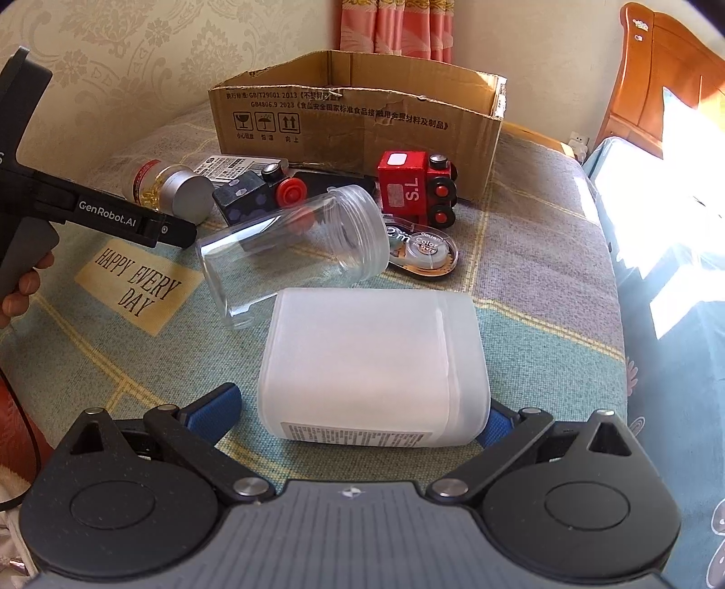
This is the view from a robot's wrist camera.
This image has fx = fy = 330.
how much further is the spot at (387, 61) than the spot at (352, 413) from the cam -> 0.268 m.
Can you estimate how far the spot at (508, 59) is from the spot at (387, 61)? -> 1.050 m.
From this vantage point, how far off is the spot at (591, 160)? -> 0.934 m.
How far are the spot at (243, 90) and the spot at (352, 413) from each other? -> 0.269 m.
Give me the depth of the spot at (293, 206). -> 0.163 m.
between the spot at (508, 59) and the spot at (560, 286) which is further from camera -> The spot at (508, 59).
